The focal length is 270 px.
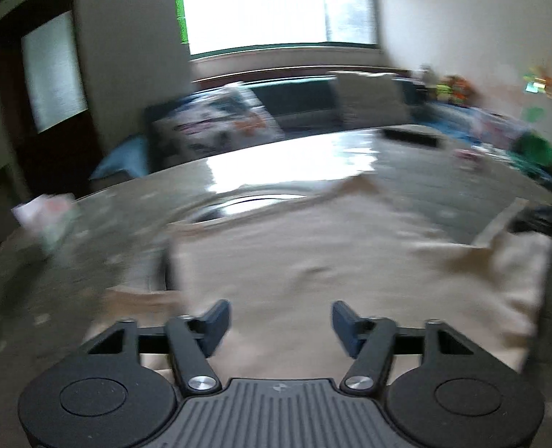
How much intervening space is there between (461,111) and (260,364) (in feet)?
7.502

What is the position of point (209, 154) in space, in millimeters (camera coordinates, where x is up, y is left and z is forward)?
(380, 359, 1398)

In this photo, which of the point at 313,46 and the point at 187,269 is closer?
the point at 187,269

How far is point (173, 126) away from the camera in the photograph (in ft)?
4.671

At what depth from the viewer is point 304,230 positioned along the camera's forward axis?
315 mm

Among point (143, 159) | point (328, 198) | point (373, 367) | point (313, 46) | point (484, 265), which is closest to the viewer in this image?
point (373, 367)

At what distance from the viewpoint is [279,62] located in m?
2.275

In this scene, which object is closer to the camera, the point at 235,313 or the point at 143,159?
the point at 235,313

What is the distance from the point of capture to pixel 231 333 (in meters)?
0.206

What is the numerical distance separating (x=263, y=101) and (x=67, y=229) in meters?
1.624

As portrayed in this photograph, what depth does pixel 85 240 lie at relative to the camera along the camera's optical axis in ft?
1.154

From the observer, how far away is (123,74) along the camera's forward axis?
4.773 ft

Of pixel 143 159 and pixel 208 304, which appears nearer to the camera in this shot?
pixel 208 304

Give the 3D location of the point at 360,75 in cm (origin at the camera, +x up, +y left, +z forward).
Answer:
(113.5, -62.6, 174.9)

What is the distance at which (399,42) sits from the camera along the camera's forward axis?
7.056ft

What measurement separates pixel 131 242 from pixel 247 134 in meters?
1.272

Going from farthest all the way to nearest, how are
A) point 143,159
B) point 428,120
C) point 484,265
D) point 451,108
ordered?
point 428,120
point 451,108
point 143,159
point 484,265

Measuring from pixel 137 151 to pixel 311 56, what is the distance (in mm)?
1963

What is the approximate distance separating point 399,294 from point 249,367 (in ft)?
0.464

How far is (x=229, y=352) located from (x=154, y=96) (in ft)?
6.363

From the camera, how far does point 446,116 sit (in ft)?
5.876

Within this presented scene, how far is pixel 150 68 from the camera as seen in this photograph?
150.9 cm

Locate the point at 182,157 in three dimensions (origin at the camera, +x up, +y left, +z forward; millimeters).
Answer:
(375, 521, 1413)
